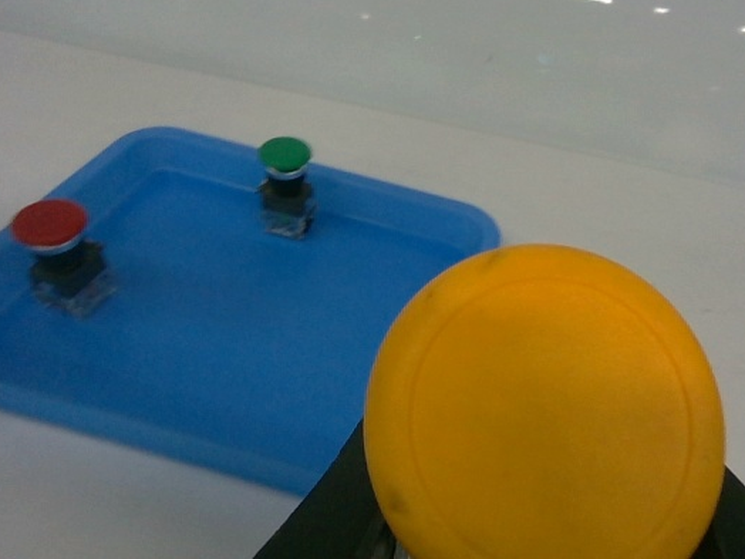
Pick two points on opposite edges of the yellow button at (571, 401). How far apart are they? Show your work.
Actual size ≈ 4.2 cm
Endpoints: (366, 401), (721, 401)
Size in pixels = 721 − 366 = 355 px
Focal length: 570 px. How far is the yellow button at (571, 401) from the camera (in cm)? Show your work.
Distance = focal length × actual size / size in pixels = 570 × 4.2 / 355 = 6.7 cm
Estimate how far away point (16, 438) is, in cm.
30.9
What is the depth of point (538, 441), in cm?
6.3
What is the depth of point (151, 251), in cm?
42.0
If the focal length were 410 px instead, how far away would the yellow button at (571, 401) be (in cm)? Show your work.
Distance = focal length × actual size / size in pixels = 410 × 4.2 / 355 = 4.9 cm
